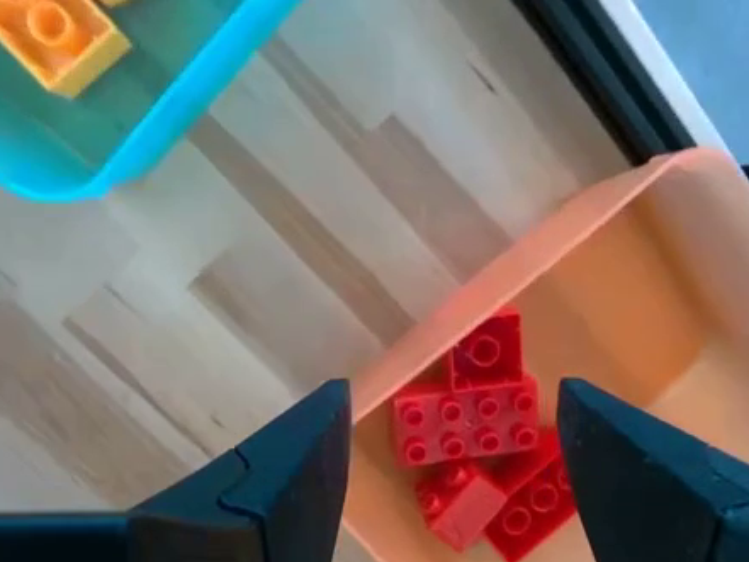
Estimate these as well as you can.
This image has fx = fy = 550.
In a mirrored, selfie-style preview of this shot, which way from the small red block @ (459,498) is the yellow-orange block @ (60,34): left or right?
right
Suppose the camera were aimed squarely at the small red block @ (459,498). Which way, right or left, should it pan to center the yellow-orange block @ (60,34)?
left
